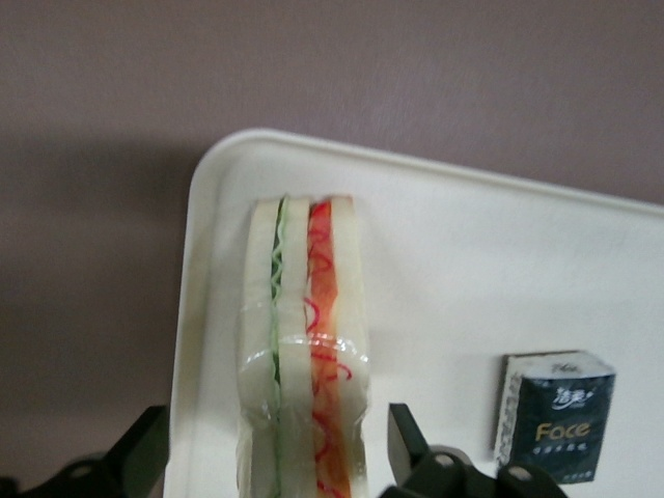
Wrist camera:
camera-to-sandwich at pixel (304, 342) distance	0.137 metres
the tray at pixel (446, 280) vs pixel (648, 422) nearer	the tray at pixel (446, 280)
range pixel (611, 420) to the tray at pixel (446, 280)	0.150 metres
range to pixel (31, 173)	0.191 metres
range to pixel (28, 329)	0.209 metres
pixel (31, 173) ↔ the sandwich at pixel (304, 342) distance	0.160 metres
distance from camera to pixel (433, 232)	0.213 metres
